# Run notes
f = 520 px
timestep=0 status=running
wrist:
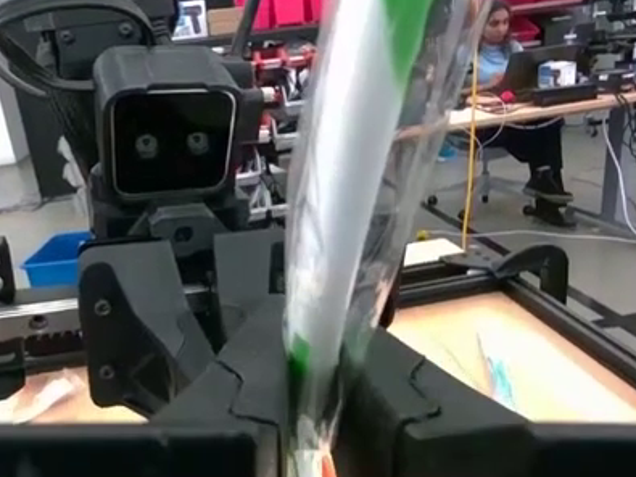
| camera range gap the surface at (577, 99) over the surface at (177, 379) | 2.3 m |
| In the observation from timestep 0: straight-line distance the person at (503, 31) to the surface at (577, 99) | 1.0 m |
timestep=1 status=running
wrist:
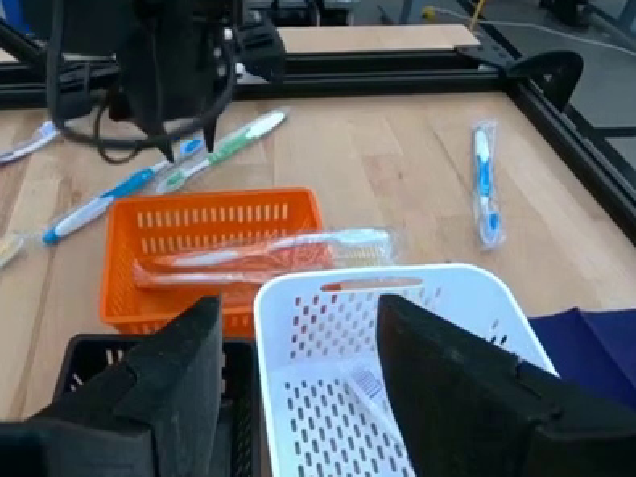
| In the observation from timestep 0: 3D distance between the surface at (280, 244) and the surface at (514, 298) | 0.5 m |
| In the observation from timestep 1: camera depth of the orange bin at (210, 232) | 0.4 m |
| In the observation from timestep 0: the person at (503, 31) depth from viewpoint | 3.2 m |
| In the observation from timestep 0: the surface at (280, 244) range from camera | 0.2 m |
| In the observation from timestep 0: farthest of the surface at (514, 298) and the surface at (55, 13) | The surface at (514, 298) |
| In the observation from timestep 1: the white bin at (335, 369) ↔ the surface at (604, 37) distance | 3.0 m |
